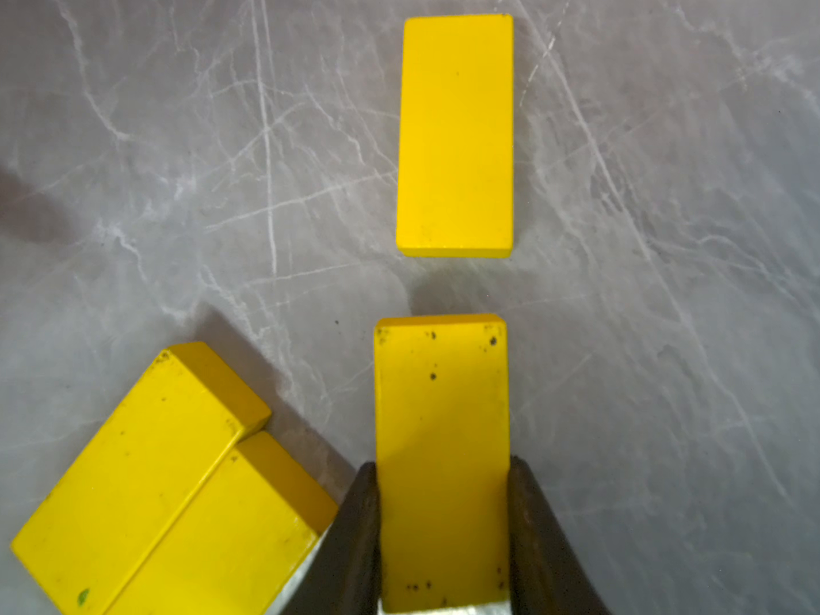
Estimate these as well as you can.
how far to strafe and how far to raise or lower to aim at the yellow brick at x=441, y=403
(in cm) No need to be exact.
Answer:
Left 0 centimetres; up 2 centimetres
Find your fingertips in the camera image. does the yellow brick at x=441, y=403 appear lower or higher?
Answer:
Higher
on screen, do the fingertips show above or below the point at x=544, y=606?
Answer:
Above
